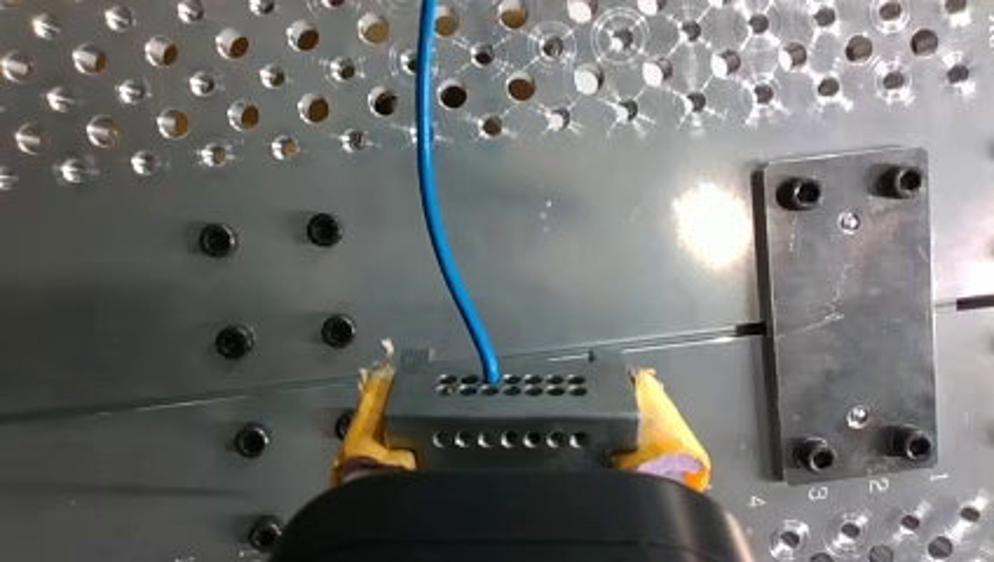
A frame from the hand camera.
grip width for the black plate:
2.0 in
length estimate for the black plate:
3.9 in
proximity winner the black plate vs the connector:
the connector
